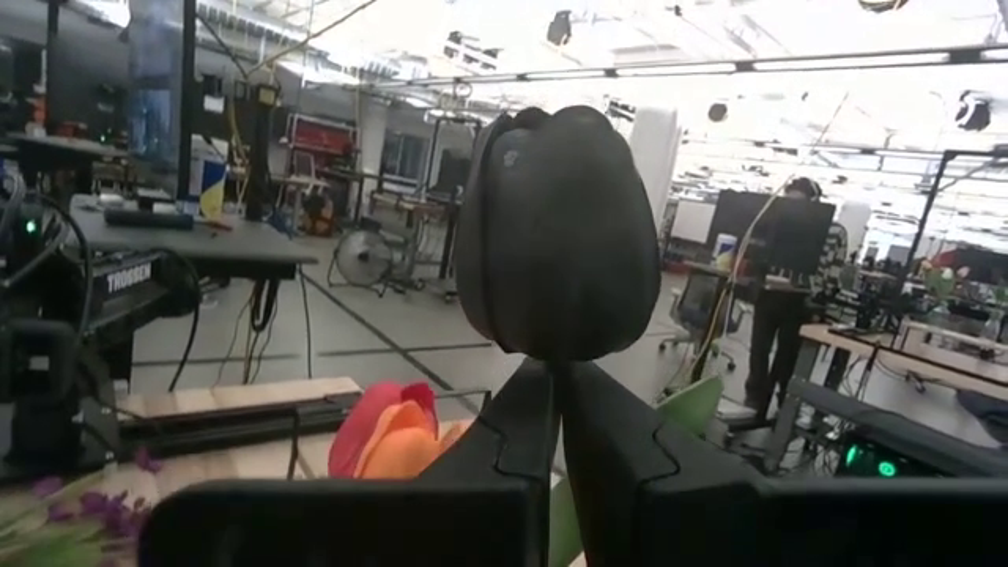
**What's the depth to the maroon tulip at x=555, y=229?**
90 millimeters

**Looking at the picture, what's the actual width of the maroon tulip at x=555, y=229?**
38 millimeters

